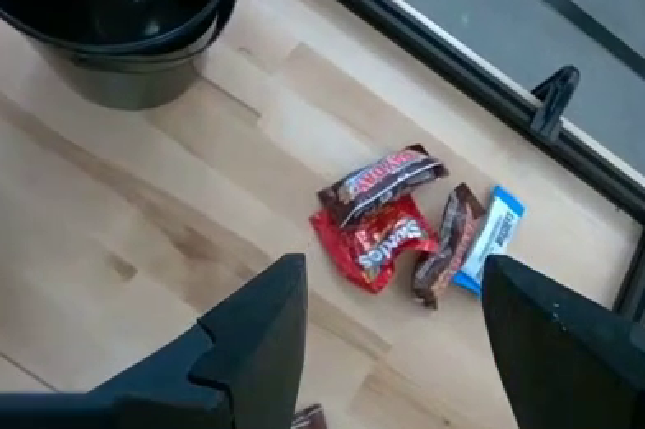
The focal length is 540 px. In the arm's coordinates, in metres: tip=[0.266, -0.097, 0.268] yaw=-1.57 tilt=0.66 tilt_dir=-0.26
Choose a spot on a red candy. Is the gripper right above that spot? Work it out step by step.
Red candy: pixel (364, 245)
Where the gripper would land: (294, 328)
Gap right in the image ~ 0.047 m
Gap up in the image ~ 0.059 m
Image right, in the arm's axes = (cos(yaw), sin(yaw)) = (cos(-1.57), sin(-1.57)) = (0.001, -1.000)
Image up, in the arm's axes = (-sin(yaw), cos(yaw)) = (1.000, 0.001)
Move = gap right * image right + gap up * image up = 0.047 * (0.001, -1.000) + 0.059 * (1.000, 0.001) = (0.059, -0.047) m
Target = tip + move = (0.266, -0.097) + (0.059, -0.047) = (0.325, -0.144) m
Distance to move = sqrt(0.059**2 + (-0.047)**2) = 0.075 m
Lined up (within 0.02 m)? 0.075 >= 0.02, so no
